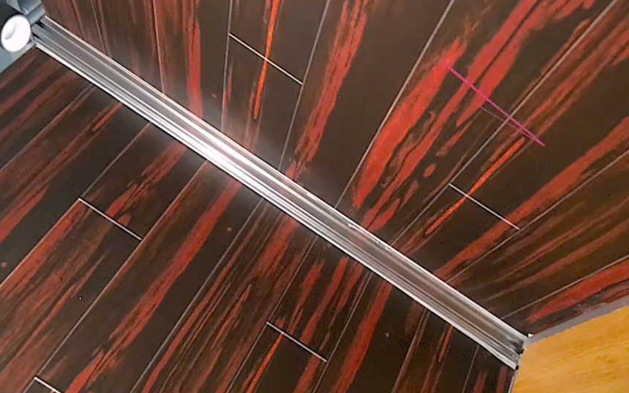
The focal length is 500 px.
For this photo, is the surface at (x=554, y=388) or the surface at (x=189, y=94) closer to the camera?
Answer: Of the surface at (x=554, y=388) and the surface at (x=189, y=94), the lower depth value goes to the surface at (x=554, y=388).
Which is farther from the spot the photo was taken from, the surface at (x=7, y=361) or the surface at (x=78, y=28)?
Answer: Comparing the surface at (x=7, y=361) with the surface at (x=78, y=28), the object at greater depth is the surface at (x=78, y=28).
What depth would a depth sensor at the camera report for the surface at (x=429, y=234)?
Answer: The picture puts the surface at (x=429, y=234) at a depth of 75.8 cm.
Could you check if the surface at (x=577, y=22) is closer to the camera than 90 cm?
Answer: Yes
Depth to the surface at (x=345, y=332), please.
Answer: The scene depth at the surface at (x=345, y=332) is 78.8 cm.
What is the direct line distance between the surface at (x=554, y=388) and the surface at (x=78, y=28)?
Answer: distance from the surface at (x=554, y=388) to the surface at (x=78, y=28) is roughly 88.0 cm
